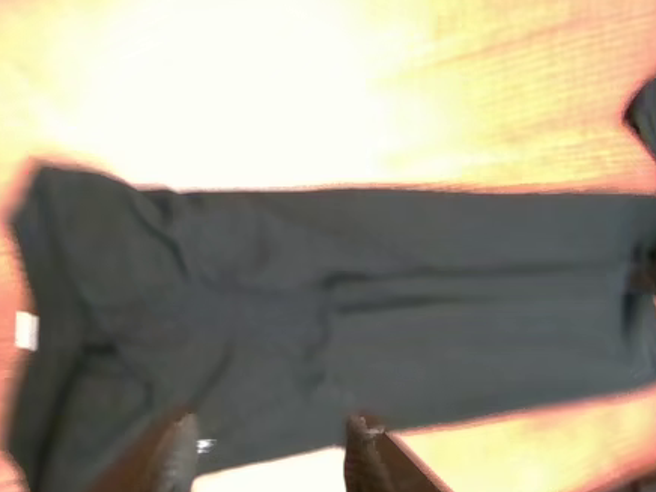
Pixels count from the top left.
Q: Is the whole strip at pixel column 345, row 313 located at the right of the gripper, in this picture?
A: Yes
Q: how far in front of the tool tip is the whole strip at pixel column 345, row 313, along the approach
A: Something like 11.0 in.
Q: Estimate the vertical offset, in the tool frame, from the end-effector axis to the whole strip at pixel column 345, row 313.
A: It's 6.2 in down in the gripper's frame.
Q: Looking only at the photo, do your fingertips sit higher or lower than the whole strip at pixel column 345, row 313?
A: In the photo, the fingertips appear lower than the whole strip at pixel column 345, row 313.
